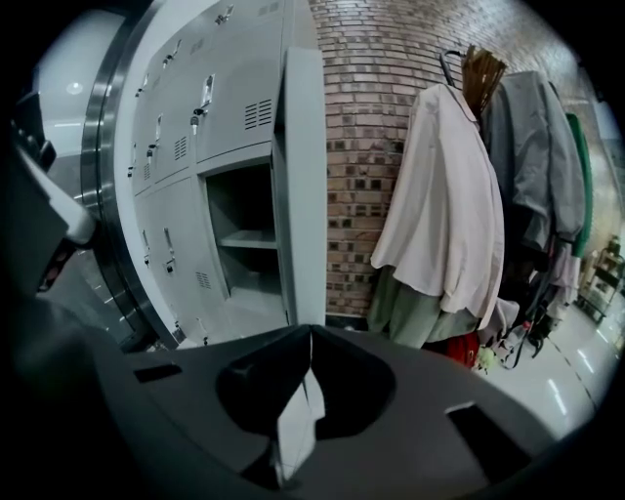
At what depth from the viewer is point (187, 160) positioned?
310 mm

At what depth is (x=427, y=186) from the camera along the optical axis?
0.34 m

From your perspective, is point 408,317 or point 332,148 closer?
point 408,317

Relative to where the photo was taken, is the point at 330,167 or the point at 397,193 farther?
the point at 330,167

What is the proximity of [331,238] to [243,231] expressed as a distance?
0.42 m

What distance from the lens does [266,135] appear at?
10.03 inches

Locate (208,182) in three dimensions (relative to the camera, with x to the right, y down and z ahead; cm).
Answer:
(-30.2, -18.9, 35.5)

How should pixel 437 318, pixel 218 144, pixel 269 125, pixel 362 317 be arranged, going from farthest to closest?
1. pixel 362 317
2. pixel 437 318
3. pixel 218 144
4. pixel 269 125

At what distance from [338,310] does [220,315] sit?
67.2cm

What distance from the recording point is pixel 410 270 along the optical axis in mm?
374

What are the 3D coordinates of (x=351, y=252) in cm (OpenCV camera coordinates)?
(19.9, 2.8, 74.9)

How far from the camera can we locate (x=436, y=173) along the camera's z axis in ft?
0.97

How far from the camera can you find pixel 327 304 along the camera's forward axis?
2.934 feet

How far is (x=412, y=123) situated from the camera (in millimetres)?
347

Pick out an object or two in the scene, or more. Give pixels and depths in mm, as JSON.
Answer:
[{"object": "brick wall", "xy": [376, 118], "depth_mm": 507}]

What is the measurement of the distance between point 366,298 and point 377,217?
1.549ft

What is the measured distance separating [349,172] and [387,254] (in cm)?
40.8

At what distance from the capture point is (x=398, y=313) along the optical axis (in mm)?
404
